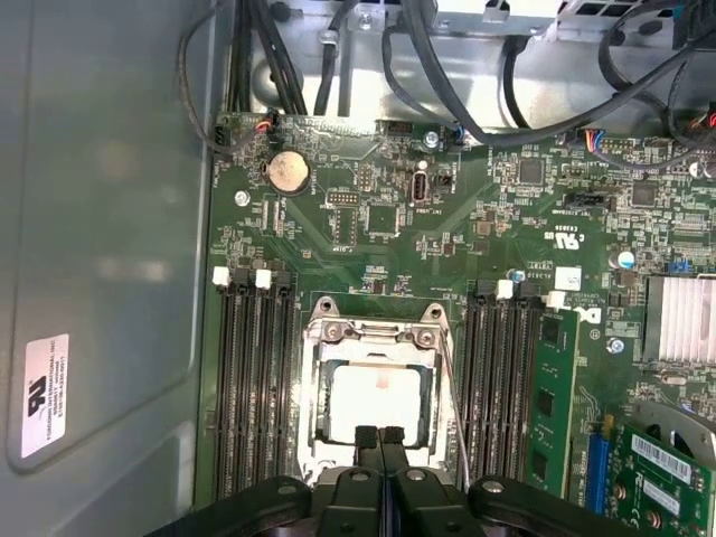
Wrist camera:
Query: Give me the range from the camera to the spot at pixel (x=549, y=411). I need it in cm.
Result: approx. 20.3 centimeters
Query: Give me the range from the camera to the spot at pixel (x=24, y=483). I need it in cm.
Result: approx. 11.4 centimeters
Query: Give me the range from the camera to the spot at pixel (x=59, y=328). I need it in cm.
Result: approx. 12.3 centimeters
